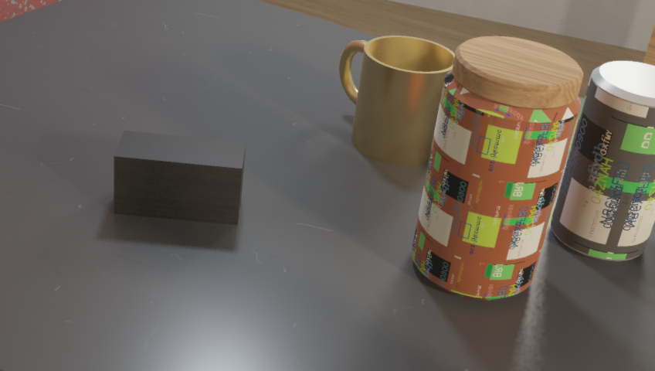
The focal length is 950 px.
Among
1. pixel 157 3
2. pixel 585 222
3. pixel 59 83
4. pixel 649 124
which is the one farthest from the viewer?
pixel 157 3

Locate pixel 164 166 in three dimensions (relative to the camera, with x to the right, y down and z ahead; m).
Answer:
(-0.104, -0.012, 0.603)

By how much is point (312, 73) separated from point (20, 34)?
0.266 m

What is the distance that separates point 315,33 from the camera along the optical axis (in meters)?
0.942

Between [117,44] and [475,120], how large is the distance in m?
0.443

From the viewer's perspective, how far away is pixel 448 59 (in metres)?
0.730

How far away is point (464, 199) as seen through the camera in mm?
549

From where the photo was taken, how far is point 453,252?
56.7 cm

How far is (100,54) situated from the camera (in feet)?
2.749

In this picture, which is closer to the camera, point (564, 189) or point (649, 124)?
point (649, 124)

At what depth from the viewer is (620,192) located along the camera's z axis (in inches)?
23.94

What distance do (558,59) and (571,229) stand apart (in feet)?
0.460

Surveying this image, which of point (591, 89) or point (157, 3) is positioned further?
point (157, 3)

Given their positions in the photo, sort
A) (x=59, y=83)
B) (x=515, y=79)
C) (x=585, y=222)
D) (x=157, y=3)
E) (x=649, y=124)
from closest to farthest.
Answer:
(x=515, y=79) → (x=649, y=124) → (x=585, y=222) → (x=59, y=83) → (x=157, y=3)

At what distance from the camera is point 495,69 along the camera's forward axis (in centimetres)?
52.3

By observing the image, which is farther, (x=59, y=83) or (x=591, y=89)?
(x=59, y=83)

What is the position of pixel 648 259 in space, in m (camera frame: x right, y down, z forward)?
(0.220, 0.051, 0.648)

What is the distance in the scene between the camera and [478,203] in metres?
0.546

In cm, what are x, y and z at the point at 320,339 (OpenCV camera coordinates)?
(-0.4, 8.7, 53.4)

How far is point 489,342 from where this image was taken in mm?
550

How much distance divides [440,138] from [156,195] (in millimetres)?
190

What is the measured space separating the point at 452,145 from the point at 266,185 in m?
0.176

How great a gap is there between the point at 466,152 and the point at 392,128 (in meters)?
0.176
